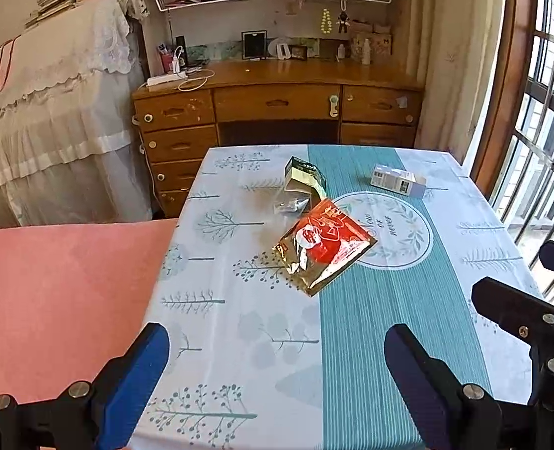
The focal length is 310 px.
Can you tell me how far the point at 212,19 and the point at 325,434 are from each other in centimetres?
166.8

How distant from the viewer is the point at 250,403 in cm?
30.3

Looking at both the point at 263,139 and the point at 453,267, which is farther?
the point at 263,139

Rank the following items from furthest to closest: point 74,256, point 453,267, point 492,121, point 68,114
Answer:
1. point 68,114
2. point 492,121
3. point 74,256
4. point 453,267

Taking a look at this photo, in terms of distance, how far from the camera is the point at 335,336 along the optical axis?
1.204 ft

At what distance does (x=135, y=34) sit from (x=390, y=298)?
4.757 feet

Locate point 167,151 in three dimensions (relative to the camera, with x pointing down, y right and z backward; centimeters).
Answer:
(-32.3, -47.3, -124.3)

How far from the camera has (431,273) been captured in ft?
1.426

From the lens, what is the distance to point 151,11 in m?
1.028

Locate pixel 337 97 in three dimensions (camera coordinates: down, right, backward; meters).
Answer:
(-0.494, 0.230, -1.092)

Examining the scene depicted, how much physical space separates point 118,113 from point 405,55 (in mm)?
1304

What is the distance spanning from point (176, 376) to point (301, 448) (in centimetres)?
17.2

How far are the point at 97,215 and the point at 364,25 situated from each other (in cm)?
161.7

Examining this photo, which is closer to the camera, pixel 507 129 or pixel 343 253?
pixel 343 253

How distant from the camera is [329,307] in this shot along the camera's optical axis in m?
0.399

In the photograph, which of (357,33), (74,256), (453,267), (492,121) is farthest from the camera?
(357,33)

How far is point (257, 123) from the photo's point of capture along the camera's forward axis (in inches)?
46.44

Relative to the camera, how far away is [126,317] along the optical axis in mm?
538

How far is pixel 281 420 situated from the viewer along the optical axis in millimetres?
286

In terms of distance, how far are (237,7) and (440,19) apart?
38.58 inches

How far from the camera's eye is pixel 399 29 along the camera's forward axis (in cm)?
115.7

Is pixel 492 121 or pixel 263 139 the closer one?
pixel 492 121

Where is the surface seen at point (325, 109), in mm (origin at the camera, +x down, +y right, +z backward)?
(-453, 189, -1129)
